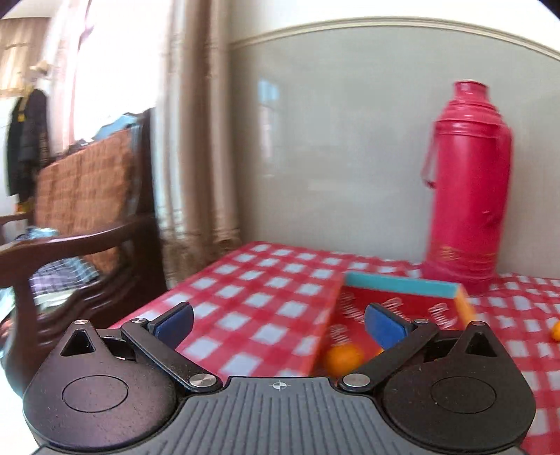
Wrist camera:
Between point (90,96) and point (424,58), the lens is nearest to point (424,58).
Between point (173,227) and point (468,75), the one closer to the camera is point (468,75).
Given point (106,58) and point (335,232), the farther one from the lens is point (106,58).
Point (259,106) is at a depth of 57.3 cm.
